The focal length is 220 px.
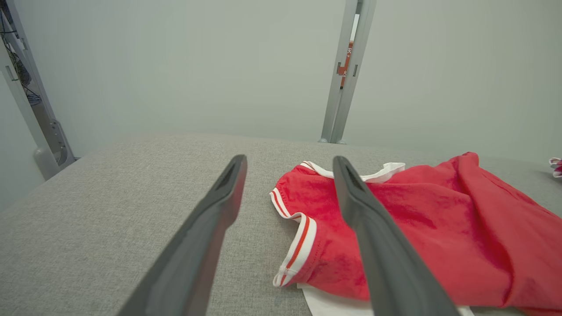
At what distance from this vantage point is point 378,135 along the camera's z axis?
0.760m

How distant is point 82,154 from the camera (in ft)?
2.589

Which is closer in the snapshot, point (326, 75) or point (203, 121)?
point (326, 75)

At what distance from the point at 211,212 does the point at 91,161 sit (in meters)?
0.399

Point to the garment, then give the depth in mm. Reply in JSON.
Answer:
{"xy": [417, 237], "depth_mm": 216}

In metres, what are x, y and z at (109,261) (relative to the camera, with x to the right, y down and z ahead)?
(-0.162, 0.105, 0.195)

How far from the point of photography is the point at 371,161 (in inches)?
15.45

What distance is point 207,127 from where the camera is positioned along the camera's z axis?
0.744 metres

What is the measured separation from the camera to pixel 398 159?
408 mm

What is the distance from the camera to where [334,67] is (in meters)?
0.649

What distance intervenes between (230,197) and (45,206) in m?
0.326

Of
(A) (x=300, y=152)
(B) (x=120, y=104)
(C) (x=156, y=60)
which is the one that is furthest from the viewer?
(B) (x=120, y=104)

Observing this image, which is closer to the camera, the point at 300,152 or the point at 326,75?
the point at 300,152

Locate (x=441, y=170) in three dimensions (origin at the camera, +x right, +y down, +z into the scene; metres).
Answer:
(0.217, 0.025, 0.282)

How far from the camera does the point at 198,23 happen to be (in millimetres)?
589

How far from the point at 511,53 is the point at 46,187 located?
1.162 meters

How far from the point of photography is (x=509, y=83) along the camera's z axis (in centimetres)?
66.6

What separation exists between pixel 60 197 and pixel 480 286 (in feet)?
1.537
